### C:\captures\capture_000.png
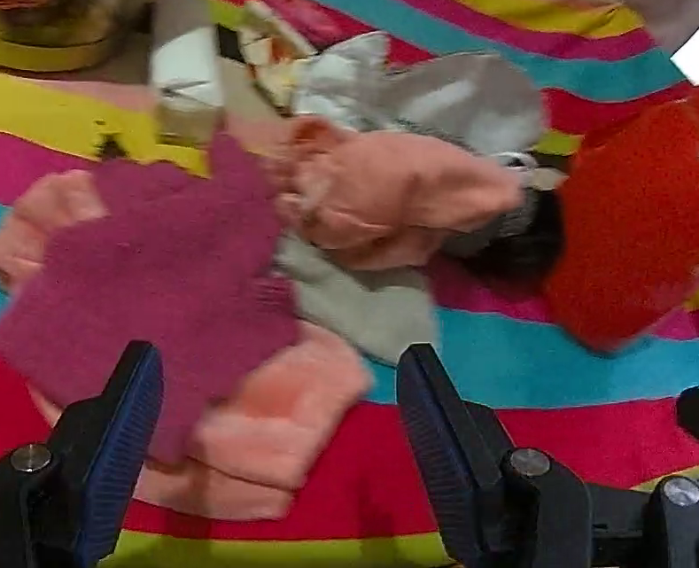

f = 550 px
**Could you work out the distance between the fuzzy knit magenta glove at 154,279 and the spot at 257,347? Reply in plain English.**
I'd say 5.1 centimeters.

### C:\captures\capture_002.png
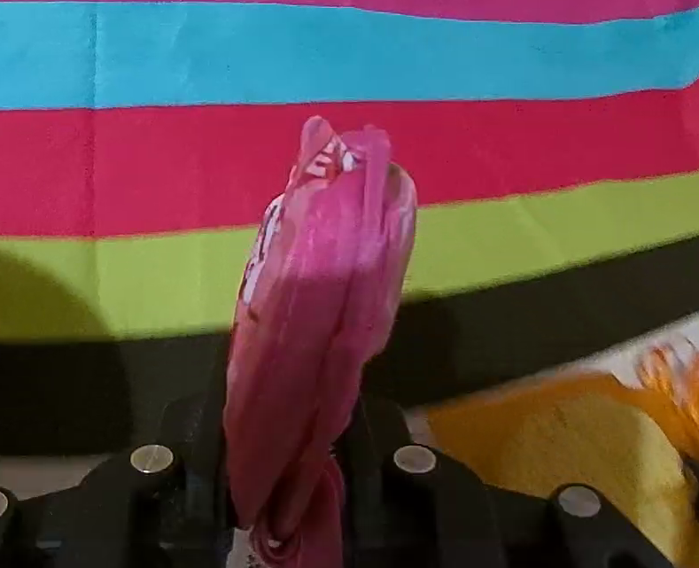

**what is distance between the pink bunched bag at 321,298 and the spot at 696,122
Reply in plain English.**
Close to 36.7 centimeters.

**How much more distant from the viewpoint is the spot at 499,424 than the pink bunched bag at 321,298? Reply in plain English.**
The gap is 11.4 centimeters.

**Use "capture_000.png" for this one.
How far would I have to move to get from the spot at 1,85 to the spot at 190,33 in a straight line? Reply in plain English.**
The distance is about 11.9 centimeters.

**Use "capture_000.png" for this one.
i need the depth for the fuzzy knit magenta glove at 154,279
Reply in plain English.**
I'd say 18.9 centimeters.

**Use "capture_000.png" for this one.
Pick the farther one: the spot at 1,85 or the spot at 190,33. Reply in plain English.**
The spot at 190,33 is further away.

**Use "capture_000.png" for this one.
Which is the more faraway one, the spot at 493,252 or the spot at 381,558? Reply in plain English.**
The spot at 493,252, by depth.

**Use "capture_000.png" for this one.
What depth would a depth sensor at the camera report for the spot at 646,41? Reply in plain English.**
Roughly 61.3 centimeters.

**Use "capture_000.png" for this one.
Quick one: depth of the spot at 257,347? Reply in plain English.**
It's roughly 21.8 centimeters from the lens.

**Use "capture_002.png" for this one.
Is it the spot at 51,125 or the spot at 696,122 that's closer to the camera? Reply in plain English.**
Closer: the spot at 51,125

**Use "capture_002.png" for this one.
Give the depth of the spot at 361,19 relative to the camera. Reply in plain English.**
Close to 28.8 centimeters.

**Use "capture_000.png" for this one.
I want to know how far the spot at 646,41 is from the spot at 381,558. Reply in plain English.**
About 70.7 centimeters.

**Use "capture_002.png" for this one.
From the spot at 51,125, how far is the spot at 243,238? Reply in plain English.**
approx 10.7 centimeters

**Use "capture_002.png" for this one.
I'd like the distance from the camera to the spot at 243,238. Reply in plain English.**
21.0 centimeters from the camera.

